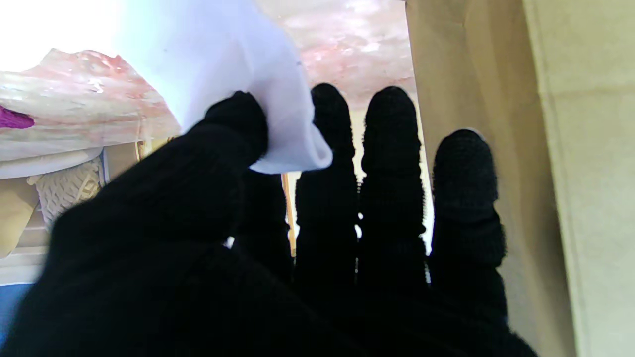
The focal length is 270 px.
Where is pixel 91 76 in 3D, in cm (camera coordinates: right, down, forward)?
(-23.4, -10.0, 27.3)

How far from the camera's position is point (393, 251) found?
0.10 metres

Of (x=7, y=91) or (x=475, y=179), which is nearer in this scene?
(x=475, y=179)

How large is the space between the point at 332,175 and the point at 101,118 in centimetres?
47.2

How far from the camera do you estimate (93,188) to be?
2.162 ft

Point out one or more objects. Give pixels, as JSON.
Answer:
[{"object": "white sock", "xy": [228, 75]}]

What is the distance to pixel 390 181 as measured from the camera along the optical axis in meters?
0.10

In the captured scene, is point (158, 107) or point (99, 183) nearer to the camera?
point (158, 107)

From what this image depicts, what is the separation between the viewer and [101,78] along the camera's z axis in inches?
11.02

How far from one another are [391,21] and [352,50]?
0.166 ft

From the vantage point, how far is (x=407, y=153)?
0.337ft

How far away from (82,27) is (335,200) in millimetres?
234

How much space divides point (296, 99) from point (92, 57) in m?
0.25

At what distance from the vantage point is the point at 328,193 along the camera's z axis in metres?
0.11

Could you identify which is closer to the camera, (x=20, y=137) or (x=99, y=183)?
(x=20, y=137)

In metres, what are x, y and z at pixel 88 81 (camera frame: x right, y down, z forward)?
(-0.248, -0.099, 0.285)

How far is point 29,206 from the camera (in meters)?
0.64

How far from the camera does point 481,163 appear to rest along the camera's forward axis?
0.10m
